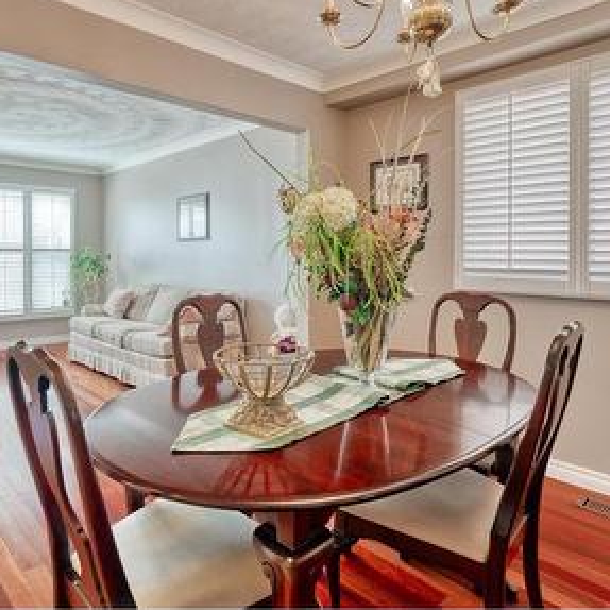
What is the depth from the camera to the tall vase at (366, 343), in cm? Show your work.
Edge pixels: (340, 307), (371, 380)
Real span across the line of sight ~ 27.0 cm
Span in the image = sqrt((371 - 340)**2 + (380 - 307)**2) = 79 px
Focal length ~ 470 px
Depth = focal length * real span / span in the image = 470 * 27.0 / 79 = 160.6 cm
